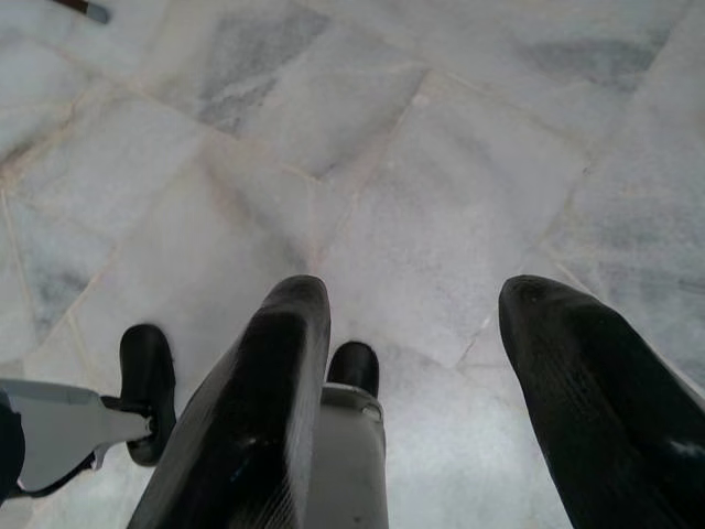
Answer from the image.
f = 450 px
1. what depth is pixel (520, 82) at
Roughly 67.4 cm.
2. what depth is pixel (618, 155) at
Roughly 65.2 cm.
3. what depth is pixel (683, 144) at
Roughly 65.1 cm.
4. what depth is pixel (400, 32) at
Roughly 69.7 cm.
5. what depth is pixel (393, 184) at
Roughly 66.2 cm.
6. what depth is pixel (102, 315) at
Roughly 66.0 cm.
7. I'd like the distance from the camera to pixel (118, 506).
Roughly 62.5 cm.
